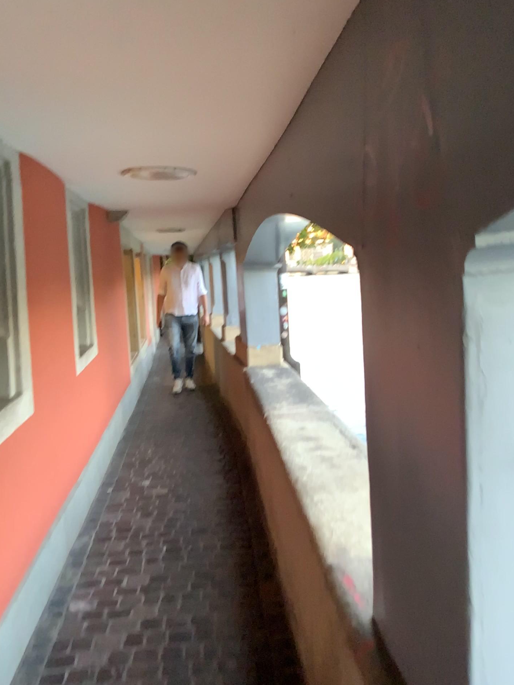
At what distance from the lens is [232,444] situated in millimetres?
4680

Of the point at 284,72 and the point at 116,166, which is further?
the point at 116,166

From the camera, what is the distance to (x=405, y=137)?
91cm

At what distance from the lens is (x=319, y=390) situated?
349 cm

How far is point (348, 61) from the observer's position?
4.00ft

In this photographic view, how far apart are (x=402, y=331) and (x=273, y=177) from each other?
1.92 metres

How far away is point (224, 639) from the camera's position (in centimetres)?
227

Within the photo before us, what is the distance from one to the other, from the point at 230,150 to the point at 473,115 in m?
2.02

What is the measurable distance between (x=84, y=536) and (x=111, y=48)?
2.58 metres

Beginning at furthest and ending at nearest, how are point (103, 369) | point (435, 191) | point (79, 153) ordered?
1. point (103, 369)
2. point (79, 153)
3. point (435, 191)

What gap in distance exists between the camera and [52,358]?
282 centimetres

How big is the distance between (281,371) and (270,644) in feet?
7.19

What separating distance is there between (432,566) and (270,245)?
3372mm

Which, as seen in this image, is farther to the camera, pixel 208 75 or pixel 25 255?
pixel 25 255

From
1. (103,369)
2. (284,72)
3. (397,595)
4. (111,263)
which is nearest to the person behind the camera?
(397,595)

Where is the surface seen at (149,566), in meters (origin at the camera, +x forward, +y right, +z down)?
(2.83, -0.53, 1.10)

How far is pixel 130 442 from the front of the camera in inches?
187

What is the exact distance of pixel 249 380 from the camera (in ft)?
14.0

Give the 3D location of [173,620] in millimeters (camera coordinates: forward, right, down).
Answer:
(2392, -347, 1153)

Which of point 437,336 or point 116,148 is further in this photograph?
point 116,148

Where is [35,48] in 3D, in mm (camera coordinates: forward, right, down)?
(1383, -538, -717)

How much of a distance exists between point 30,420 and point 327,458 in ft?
4.15

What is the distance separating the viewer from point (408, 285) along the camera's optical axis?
3.16ft
